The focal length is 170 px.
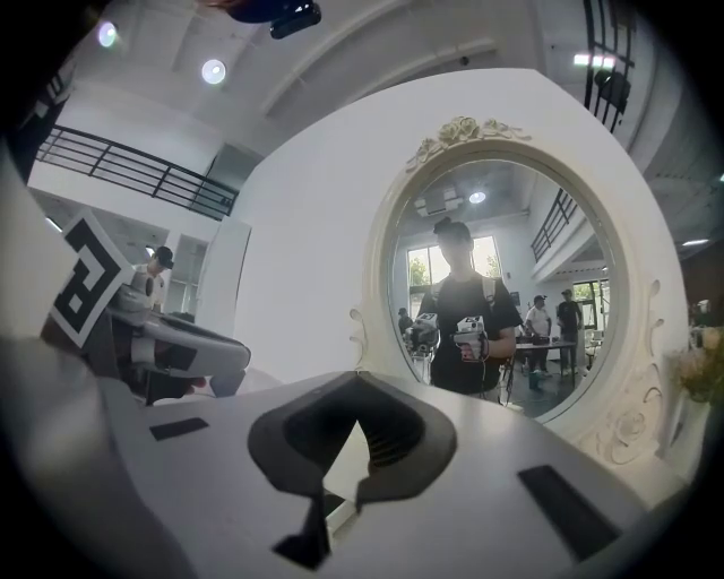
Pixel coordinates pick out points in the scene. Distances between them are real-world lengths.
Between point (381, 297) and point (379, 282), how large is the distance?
3.4cm

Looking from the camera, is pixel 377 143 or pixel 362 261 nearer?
pixel 362 261

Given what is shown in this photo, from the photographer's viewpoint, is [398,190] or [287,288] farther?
[287,288]

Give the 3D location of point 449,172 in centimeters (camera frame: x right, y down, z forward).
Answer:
(21.5, -28.2, 34.8)

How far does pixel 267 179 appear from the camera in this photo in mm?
1407

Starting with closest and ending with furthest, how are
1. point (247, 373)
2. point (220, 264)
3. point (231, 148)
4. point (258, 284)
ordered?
point (247, 373) → point (258, 284) → point (220, 264) → point (231, 148)

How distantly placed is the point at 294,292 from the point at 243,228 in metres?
1.085

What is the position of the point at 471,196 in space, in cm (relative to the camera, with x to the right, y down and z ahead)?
(24.3, -20.3, 31.8)

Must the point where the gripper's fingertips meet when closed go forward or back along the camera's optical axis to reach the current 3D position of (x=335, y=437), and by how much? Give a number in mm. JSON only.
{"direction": "back", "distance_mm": 29}

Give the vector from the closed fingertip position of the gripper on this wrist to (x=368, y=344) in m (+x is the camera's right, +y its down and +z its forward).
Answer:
(0.020, 0.068, 0.245)

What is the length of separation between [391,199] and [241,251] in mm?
1338

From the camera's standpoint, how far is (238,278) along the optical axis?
1171 mm

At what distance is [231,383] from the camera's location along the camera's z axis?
79.3 cm

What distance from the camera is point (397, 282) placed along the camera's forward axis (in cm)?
36.7

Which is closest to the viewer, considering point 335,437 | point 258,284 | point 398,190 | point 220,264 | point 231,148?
point 335,437

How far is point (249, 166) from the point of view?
3018 mm

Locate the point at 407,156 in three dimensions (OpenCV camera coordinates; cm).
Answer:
(13.1, -37.2, 41.0)

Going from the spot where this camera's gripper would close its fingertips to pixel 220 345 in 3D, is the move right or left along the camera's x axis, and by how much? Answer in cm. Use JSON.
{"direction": "left", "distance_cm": 11.0}

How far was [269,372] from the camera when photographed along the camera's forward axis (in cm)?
66.1

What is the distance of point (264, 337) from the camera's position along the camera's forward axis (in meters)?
0.736

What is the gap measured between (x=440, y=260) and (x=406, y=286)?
9.0 cm

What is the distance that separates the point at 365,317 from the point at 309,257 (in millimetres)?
360

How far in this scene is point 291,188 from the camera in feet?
2.959

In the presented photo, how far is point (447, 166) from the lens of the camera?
1.133 ft

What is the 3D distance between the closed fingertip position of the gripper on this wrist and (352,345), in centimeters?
33.3

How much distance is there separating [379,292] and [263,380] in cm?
70.2

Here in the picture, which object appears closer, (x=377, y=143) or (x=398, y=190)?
(x=398, y=190)
